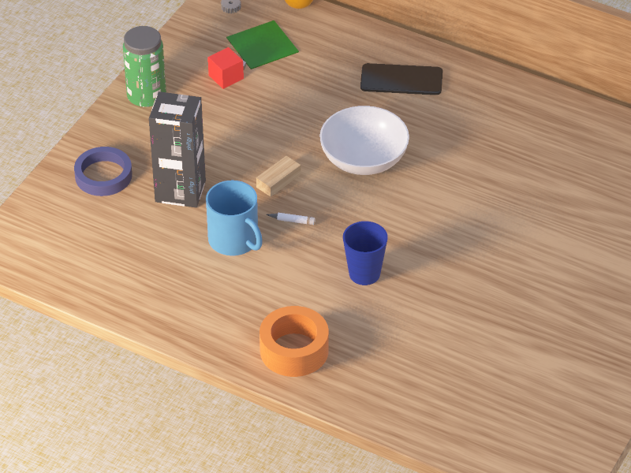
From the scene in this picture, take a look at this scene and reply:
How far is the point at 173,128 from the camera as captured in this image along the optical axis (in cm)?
400.9

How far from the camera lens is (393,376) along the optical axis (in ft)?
12.682

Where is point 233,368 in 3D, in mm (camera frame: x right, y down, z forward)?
(-135, 216, 3879)

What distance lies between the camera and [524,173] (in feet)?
13.760

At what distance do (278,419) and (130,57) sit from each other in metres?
0.851

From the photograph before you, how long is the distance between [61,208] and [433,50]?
78.2cm

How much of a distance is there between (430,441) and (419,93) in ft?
2.673

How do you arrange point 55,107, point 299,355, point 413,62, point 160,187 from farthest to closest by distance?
point 55,107
point 413,62
point 160,187
point 299,355

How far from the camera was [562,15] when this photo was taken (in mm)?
4270

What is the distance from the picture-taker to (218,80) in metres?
4.348

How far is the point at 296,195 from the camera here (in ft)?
13.642

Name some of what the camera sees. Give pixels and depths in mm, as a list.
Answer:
- cup [364,251]: 4023 mm
- phone [401,79]: 4355 mm

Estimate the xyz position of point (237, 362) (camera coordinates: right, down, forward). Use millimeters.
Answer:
(-128, 206, 3888)

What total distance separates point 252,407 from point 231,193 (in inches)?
29.70

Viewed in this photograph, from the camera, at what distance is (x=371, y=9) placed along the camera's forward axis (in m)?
4.504

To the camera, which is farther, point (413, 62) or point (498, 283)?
point (413, 62)

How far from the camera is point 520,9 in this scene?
431.1cm

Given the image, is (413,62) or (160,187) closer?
(160,187)
